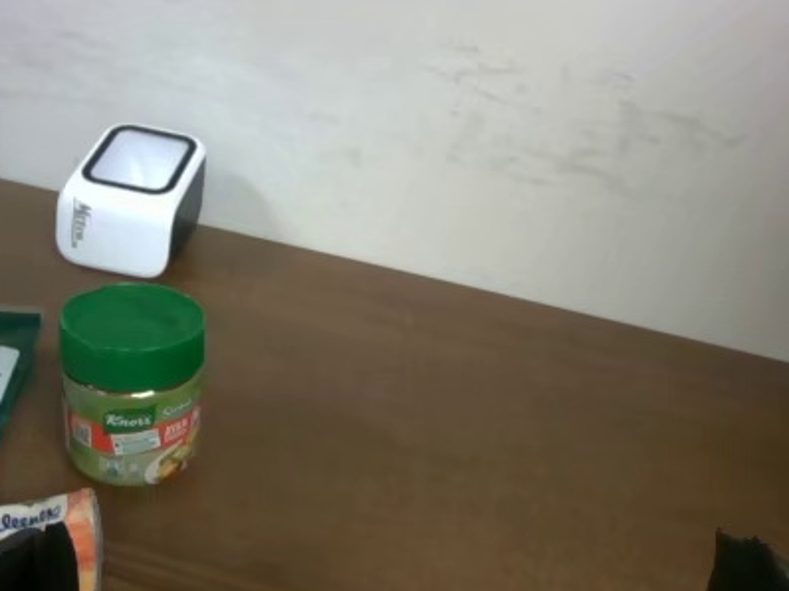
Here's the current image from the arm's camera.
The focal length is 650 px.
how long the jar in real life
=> about 10.0 cm
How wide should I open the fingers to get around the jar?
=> about 6.2 cm
